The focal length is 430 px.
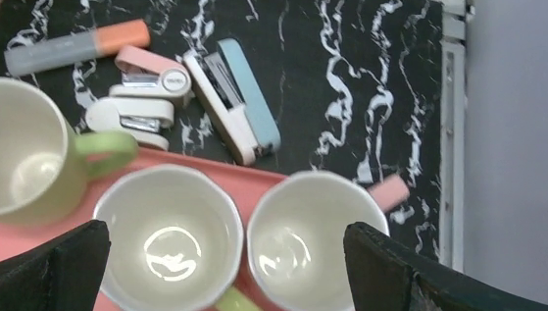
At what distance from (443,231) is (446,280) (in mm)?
312

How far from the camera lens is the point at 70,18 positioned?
37.2 centimetres

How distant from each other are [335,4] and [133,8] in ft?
0.634

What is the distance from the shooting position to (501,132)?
0.403 metres

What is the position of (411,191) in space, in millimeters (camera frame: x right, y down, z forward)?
(121, 33, 384)

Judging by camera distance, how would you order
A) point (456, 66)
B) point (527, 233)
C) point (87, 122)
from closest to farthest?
point (87, 122)
point (527, 233)
point (456, 66)

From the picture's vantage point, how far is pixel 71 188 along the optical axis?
0.858 feet

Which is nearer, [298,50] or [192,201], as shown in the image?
[192,201]

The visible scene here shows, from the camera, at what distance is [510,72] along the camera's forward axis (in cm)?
41.0

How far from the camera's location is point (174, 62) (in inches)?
13.85

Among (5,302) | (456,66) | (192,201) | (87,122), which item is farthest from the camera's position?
(456,66)

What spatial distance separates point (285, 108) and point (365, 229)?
0.259 m

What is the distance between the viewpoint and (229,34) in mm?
397

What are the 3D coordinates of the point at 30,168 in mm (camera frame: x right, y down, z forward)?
(-189, 10, 317)

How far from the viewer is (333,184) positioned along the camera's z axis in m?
0.252

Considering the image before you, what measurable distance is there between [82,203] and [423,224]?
28.7 cm

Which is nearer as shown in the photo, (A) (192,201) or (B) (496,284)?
(A) (192,201)

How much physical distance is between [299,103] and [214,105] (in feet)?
0.280

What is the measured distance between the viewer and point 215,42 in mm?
392

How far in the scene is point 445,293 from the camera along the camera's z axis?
8.2cm

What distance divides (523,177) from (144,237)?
30.9 centimetres

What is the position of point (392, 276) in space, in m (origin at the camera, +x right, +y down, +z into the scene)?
(0.029, 0.029, 0.104)

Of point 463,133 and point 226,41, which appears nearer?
point 226,41
